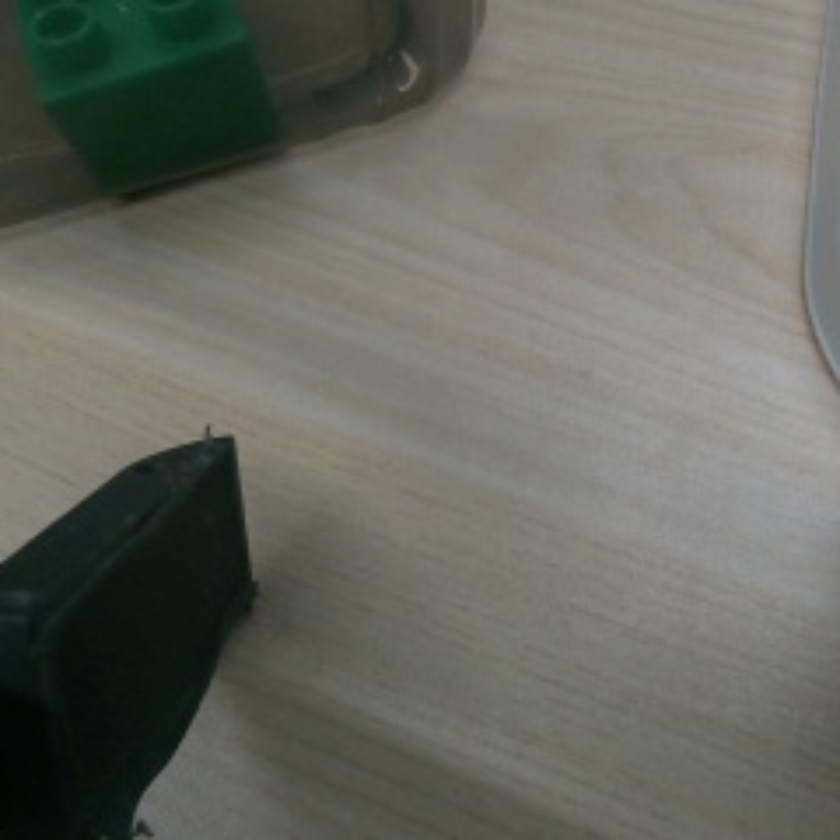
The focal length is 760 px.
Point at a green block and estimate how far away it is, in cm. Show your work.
Location: (152, 89)
Opposite edges: (42, 105), (252, 48)
Apparent span = sqrt((252 - 42)^2 + (105 - 48)^2) = 218 px
Actual span ≈ 3.1 cm
Depth = focal length * actual span / apparent span = 760 * 3.1 / 218 = 10.8 cm
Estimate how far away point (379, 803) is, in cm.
8.7
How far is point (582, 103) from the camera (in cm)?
14.1
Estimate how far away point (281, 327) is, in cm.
11.8
